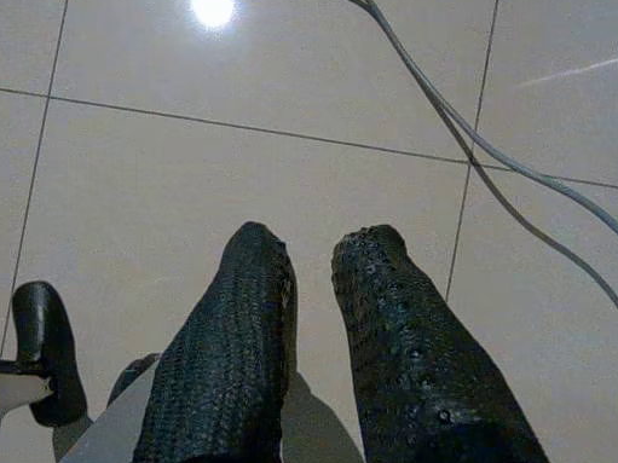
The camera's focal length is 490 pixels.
Taking depth into account, what's the distance between point (253, 233) and point (221, 6)? Measure in centimeters. Roughly is fine. Leave out the unit. -> 62
Compute the depth of point (457, 357) in camera coordinates. Measure in centimeters. Roughly is fine. Leave out the unit. -> 6
Point (221, 6) is less than 38 cm from camera, true? -> no
From the camera's viewpoint, is point (253, 233) closer in than point (32, 334)? -> yes
What's the distance from my viewpoint to point (483, 287)? Measure in centimeters. Roughly is fine. Leave out the unit. -> 63
What is the Euclidean distance between point (334, 19) and point (32, 334)? Measure in centimeters. Roughly is fine. Leave out the unit. -> 56
